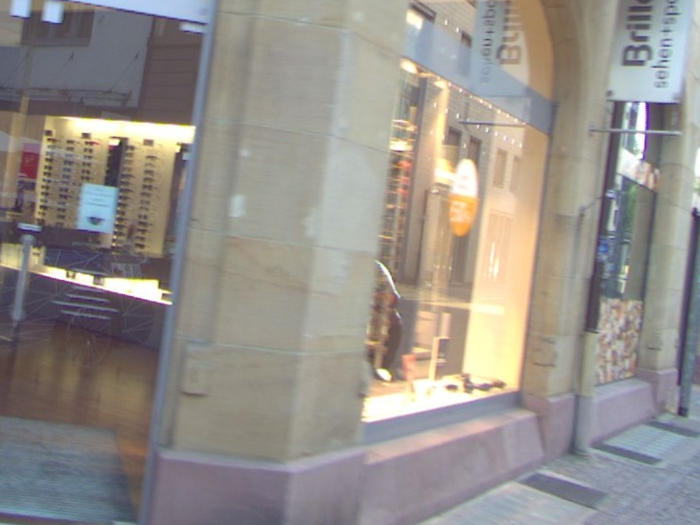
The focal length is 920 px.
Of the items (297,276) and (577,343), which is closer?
(297,276)

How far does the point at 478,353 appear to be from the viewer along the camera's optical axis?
300 inches

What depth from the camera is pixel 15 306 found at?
10.2 metres

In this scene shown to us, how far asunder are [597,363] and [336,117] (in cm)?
461

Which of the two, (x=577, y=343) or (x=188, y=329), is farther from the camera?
(x=188, y=329)

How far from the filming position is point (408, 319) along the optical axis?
6210 mm

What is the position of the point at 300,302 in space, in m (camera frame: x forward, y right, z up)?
(3.85, -0.21, -0.15)

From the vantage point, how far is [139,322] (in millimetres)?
9332

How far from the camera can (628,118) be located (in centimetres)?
782

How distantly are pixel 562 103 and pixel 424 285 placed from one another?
205 centimetres

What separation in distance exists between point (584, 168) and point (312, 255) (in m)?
4.01

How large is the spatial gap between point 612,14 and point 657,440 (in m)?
4.06

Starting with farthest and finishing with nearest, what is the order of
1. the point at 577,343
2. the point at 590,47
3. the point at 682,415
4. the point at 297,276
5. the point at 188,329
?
the point at 682,415 > the point at 188,329 > the point at 577,343 > the point at 590,47 > the point at 297,276

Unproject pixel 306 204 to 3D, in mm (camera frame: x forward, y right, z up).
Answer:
(3846, -185, 233)

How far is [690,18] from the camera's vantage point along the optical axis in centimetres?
724

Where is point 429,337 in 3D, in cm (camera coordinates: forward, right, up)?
(760, 59, -55)

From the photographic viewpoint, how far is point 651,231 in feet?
36.3

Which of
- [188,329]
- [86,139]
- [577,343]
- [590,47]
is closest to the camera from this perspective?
[590,47]

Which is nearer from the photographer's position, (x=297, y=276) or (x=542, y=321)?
(x=297, y=276)

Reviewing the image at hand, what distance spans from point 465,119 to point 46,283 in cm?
497

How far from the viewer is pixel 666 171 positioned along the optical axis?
432 inches

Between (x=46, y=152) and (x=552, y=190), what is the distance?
5.80m

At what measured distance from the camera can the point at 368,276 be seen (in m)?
4.29
